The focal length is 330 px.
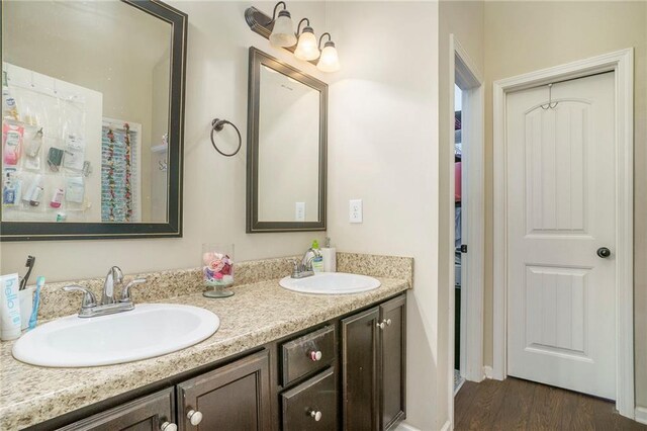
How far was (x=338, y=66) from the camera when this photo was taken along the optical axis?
1.79m

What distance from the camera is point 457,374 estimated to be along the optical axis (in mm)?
2338

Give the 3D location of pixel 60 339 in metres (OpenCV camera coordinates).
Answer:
(-0.66, 0.31, 0.82)

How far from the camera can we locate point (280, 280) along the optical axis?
152 centimetres

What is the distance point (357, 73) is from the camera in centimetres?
183

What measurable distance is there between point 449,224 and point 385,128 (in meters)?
0.58

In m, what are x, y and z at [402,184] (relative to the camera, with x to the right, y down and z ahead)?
(0.40, -0.15, 1.63)

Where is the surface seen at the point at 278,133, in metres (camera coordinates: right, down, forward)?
(-0.23, -0.42, 1.66)

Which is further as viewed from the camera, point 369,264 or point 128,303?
point 369,264

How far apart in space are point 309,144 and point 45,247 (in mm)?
1252

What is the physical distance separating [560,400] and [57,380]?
256 cm

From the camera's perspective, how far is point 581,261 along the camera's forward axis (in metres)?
2.06

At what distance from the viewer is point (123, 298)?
1.02 m

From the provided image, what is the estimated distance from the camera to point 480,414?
1871 mm

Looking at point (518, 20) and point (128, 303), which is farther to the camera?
point (518, 20)

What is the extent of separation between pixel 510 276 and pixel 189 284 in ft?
6.92

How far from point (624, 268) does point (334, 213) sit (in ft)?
5.50

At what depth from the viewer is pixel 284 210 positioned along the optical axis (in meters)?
1.68

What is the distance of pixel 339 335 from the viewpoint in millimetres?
1173

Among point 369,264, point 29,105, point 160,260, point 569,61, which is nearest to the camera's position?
point 29,105

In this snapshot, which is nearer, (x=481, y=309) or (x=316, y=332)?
(x=316, y=332)

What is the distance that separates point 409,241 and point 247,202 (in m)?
0.80

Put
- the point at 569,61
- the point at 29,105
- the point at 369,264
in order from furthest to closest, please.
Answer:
1. the point at 569,61
2. the point at 369,264
3. the point at 29,105
